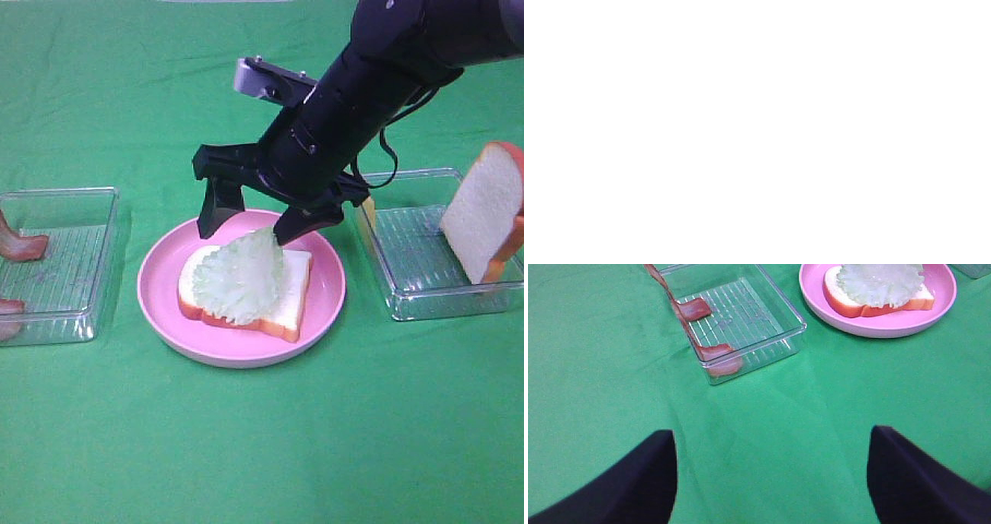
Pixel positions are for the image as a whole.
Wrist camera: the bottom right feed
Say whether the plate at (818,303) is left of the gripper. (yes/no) no
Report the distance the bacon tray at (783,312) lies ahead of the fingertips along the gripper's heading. 0.368 m forward.
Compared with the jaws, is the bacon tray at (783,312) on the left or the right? Right, no doubt.
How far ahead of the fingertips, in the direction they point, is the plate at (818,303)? The plate at (818,303): 0.411 m.
